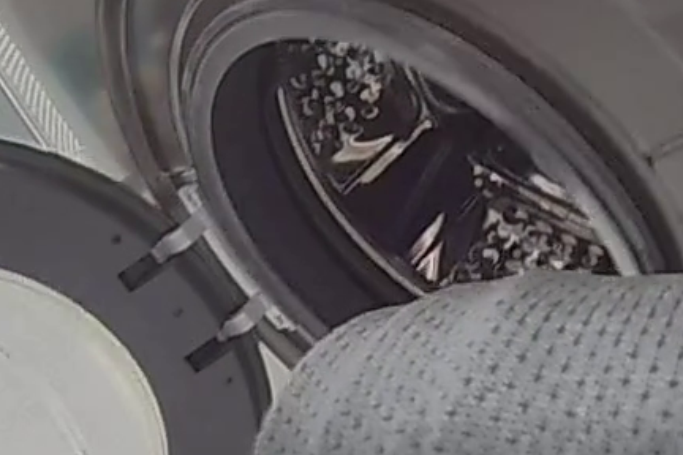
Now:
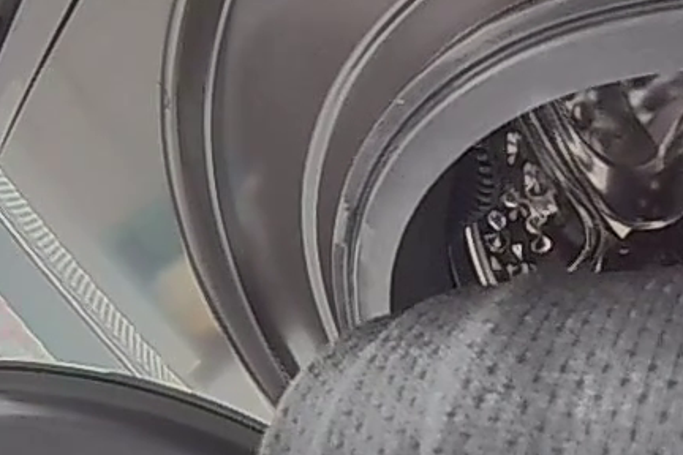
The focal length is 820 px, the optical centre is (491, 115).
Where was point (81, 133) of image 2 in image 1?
[49, 1]
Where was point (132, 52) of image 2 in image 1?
out of view
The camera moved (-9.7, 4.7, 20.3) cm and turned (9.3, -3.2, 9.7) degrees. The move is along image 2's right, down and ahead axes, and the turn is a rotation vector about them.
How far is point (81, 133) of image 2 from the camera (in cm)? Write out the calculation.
Match in image 1: (49, 1)
Lens distortion: too large to triangulate
Estimated depth: about 31.2 cm
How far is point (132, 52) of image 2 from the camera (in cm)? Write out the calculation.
Match in image 1: out of view, so can't triangulate
Estimated depth: about 26.3 cm
